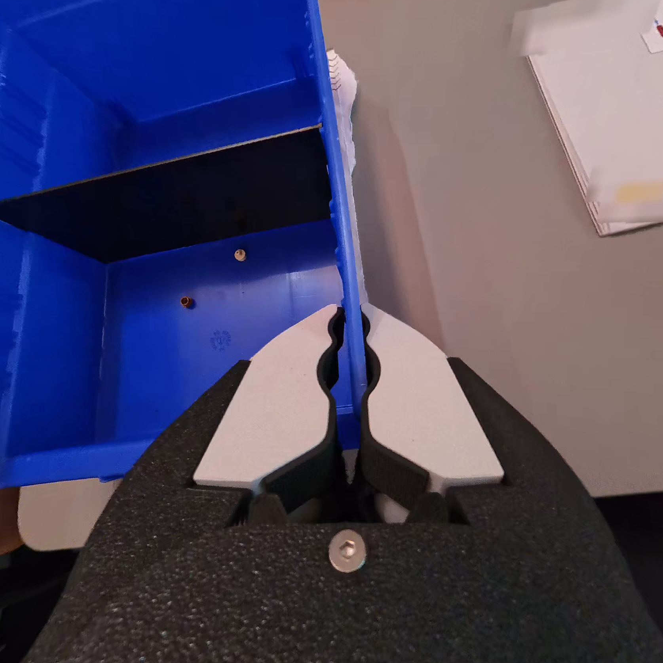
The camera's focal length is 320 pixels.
Query: For this image, is the camera closer to the blue bin @ column 340, row 213 or not, when compared with the black divider @ column 166, row 196?
Result: yep
Query: Now find how far pixel column 94, row 160 is from pixel column 662, row 293. No need to be exact.
Result: about 399 mm
Query: Camera distance of pixel column 242, row 155? No need to be exact.
Result: about 166 mm
